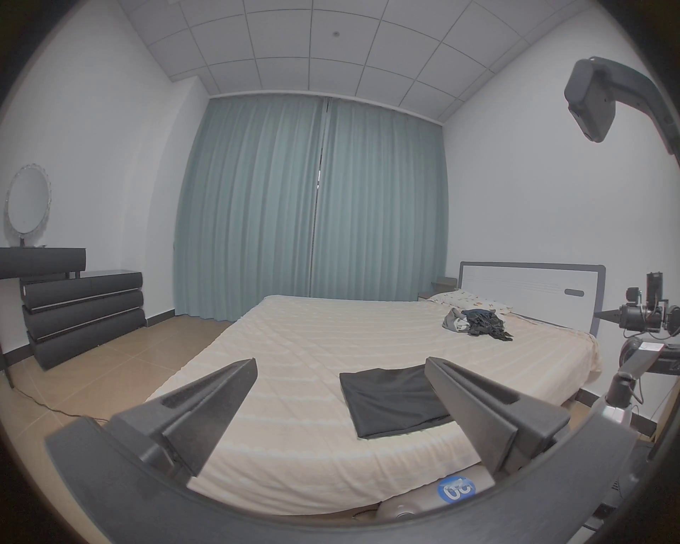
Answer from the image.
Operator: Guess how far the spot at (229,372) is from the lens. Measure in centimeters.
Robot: 7.5 centimeters
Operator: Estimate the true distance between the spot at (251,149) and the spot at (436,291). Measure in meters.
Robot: 2.822 meters
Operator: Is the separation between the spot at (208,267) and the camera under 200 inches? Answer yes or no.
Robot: yes
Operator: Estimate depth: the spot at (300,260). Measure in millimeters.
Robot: 1926 millimeters
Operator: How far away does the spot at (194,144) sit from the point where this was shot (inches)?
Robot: 64.3 inches
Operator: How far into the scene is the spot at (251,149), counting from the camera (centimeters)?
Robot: 175.9 centimeters
